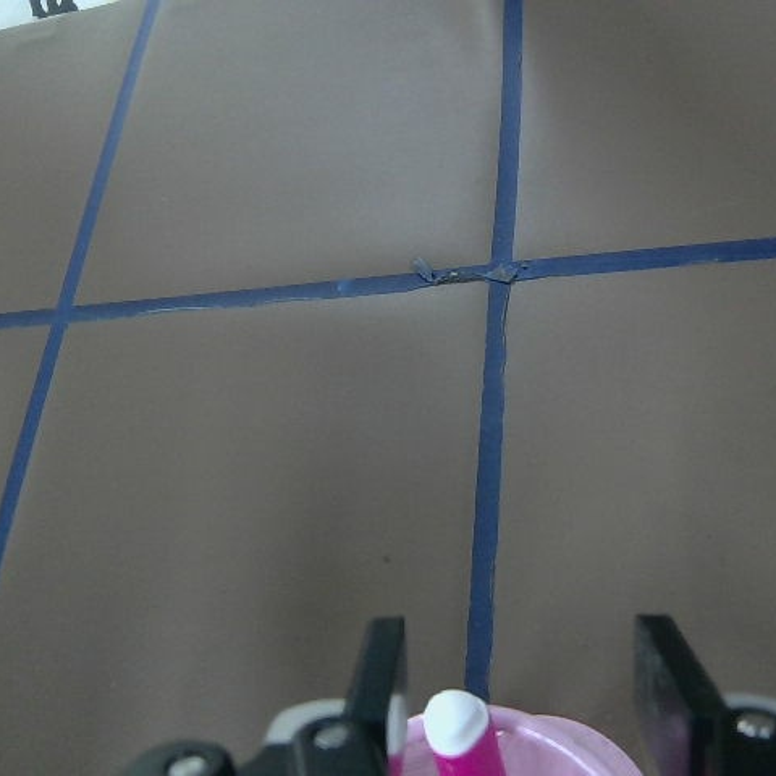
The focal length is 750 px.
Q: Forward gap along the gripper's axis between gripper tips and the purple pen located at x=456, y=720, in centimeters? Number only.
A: 1.6
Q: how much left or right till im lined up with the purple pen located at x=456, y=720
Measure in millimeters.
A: 14 left
